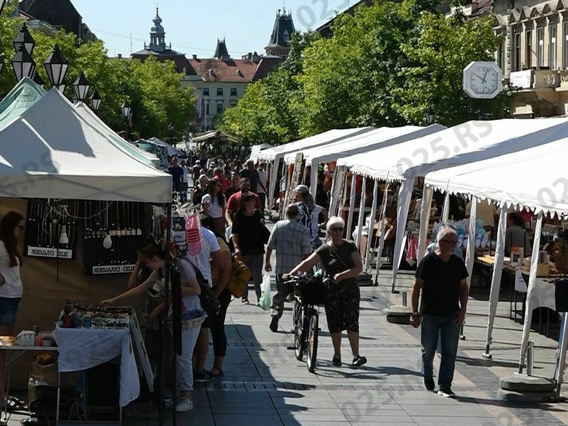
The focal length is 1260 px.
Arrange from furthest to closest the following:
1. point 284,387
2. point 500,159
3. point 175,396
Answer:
point 500,159, point 284,387, point 175,396

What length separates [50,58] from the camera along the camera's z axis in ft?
63.2

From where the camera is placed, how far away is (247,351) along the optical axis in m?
14.2

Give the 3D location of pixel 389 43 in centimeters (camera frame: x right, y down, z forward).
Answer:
(414, -665, 4929)

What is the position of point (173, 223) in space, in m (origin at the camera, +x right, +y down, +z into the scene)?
(-1.08, 0.11, 12.36)

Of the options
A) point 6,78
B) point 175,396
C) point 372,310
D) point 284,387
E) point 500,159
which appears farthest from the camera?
point 6,78

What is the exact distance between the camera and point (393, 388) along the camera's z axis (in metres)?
11.9

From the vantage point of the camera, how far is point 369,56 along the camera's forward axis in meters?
51.0

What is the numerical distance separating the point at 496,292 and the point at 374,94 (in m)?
37.2

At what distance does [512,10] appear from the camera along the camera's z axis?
55.9m

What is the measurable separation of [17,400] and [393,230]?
13942 mm

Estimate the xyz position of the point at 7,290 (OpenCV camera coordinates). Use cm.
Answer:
(-223, 62, 1034)

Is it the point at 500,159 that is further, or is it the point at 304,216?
the point at 304,216

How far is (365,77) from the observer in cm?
5053

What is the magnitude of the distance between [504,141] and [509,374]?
7.03 metres

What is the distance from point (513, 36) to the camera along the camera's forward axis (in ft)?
185

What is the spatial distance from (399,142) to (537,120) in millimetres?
4674

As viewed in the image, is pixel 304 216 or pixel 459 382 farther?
pixel 304 216

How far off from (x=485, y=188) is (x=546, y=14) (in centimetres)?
3963

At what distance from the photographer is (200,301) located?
38.4 ft

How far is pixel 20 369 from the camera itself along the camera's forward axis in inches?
442

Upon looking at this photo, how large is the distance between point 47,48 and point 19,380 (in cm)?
4561

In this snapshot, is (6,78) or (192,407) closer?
(192,407)
